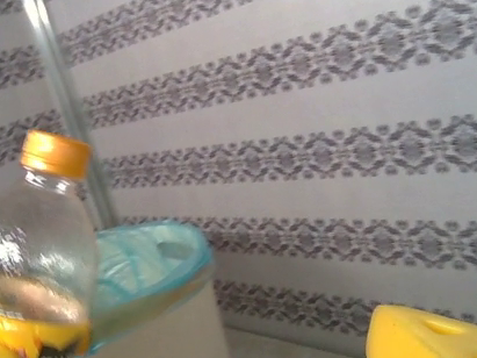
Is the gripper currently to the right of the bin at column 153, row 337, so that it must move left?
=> Yes.
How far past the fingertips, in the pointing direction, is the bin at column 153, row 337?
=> 278 mm.
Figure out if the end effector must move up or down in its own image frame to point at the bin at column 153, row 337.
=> Down.
